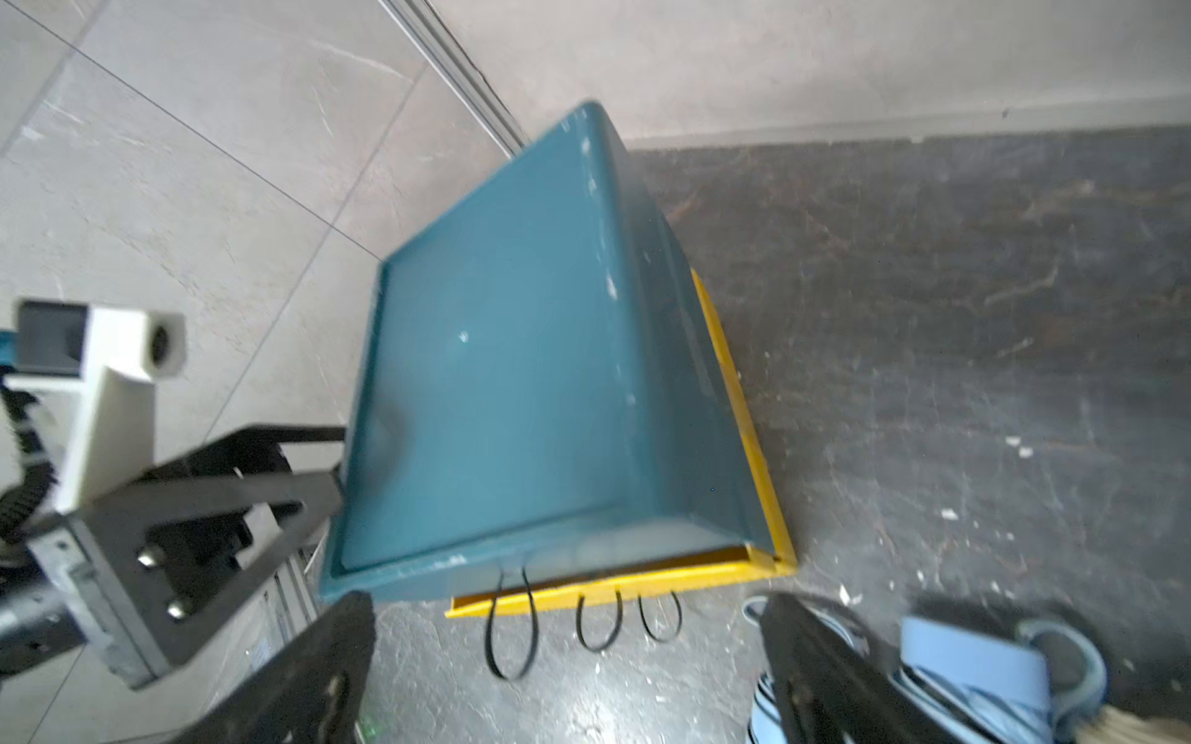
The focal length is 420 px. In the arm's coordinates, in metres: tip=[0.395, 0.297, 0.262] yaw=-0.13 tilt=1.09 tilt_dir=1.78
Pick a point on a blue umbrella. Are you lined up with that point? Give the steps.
Blue umbrella: pixel (966, 669)
Going straight down, the gripper lands at: (785, 627)
Offset right in the image ~ 0.085 m
Offset up in the image ~ -0.016 m
Image right, in the arm's axes = (cos(yaw), sin(yaw)) = (cos(-0.13), sin(-0.13)) = (0.992, -0.130)
Image up, in the arm's axes = (-sin(yaw), cos(yaw)) = (0.130, 0.992)
Move = offset right * image right + offset up * image up = 0.085 * (0.992, -0.130) + (-0.016) * (0.130, 0.992) = (0.082, -0.027) m
Goal = tip + move = (0.395, 0.297) + (0.082, -0.027) = (0.477, 0.270) m
Distance to move = sqrt(0.082**2 + (-0.027)**2) = 0.086 m
Lined up (within 0.02 m)? 0.086 >= 0.02, so no
